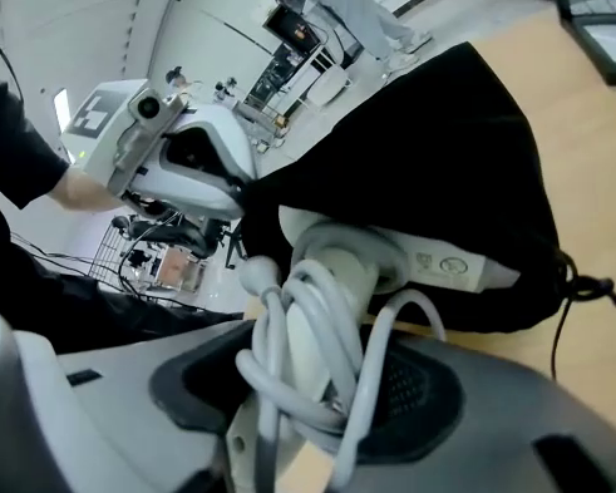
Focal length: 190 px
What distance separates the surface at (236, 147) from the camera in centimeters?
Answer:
11.6cm
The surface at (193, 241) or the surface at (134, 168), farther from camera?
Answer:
the surface at (193, 241)
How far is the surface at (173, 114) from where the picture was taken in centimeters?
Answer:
11.8cm
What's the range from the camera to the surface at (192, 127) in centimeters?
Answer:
11.9cm
